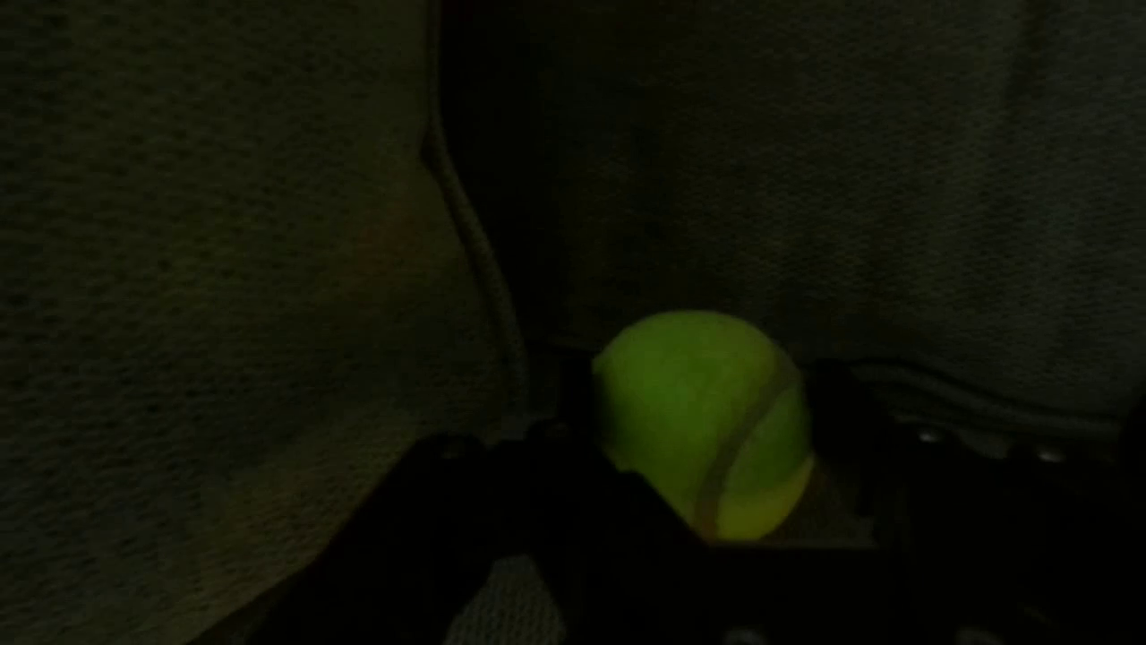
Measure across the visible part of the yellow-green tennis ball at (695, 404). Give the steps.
Actual size ≈ 5.8 cm
Edges: (615, 338), (802, 492)
Size in the image = √((802 - 615)² + (492 - 338)²) = 242 px
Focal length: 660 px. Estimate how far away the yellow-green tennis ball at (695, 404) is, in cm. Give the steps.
Distance = focal length · actual size / size in the image = 660 · 5.8 / 242 = 15.8 cm
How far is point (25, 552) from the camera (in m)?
0.12
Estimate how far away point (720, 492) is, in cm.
14.6
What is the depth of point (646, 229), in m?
0.24
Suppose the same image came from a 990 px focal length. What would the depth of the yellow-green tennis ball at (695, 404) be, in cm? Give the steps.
Distance = focal length · actual size / size in the image = 990 · 5.8 / 242 = 23.7 cm
